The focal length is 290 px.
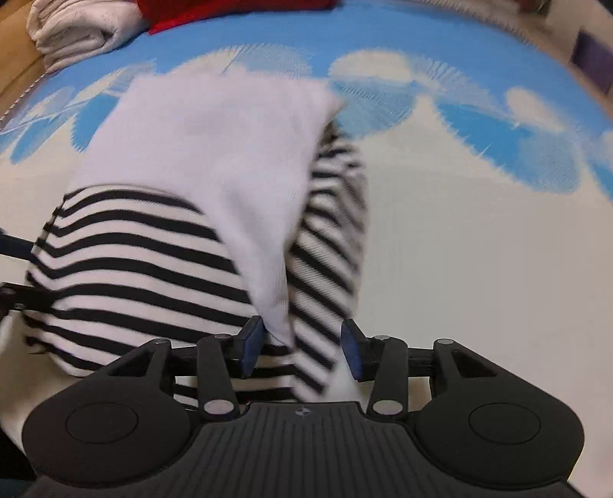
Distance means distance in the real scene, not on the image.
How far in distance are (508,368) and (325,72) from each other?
43.6cm

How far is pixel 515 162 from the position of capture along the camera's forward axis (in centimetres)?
27.5

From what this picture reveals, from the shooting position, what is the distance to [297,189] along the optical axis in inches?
6.53

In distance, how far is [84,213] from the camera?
15.8 centimetres

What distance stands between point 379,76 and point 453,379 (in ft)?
1.418

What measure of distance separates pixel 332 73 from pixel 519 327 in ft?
1.328

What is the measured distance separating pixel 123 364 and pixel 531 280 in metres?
0.298

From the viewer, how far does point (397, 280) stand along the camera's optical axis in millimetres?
208

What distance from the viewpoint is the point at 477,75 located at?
0.385 meters

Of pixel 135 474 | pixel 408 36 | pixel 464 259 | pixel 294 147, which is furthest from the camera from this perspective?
pixel 408 36

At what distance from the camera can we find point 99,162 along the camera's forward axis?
179mm

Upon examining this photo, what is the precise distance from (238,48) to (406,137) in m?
0.392

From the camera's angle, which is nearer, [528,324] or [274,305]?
[274,305]

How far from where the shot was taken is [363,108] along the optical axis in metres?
0.320

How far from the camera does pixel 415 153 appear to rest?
27.7 centimetres

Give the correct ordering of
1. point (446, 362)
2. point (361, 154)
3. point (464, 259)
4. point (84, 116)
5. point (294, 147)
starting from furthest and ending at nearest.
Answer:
point (84, 116)
point (361, 154)
point (464, 259)
point (294, 147)
point (446, 362)

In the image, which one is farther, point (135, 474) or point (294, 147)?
point (294, 147)

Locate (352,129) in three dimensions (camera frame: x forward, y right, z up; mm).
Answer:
(300, 53, 144)

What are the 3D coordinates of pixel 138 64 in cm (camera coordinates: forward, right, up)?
(45.9, -38.0, 43.9)

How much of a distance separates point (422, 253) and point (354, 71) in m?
0.318

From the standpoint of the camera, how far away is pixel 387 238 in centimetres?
22.5

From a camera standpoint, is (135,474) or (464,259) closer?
(135,474)

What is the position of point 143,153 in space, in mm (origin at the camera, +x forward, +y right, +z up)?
(175, -117, 75)
